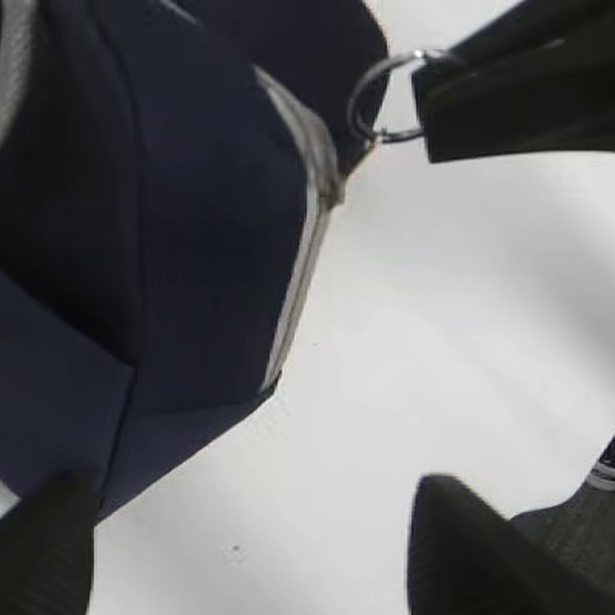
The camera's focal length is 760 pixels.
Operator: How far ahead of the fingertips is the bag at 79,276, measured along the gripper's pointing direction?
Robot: Around 4.9 inches to go.
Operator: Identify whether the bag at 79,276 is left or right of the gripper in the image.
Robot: Left, no doubt.
